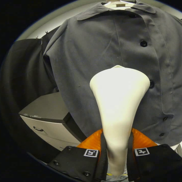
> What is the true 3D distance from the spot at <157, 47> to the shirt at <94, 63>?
About 0.137 m
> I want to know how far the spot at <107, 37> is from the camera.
About 0.133 m
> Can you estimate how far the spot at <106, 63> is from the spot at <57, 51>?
About 0.128 m
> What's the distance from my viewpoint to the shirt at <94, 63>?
About 0.152 m
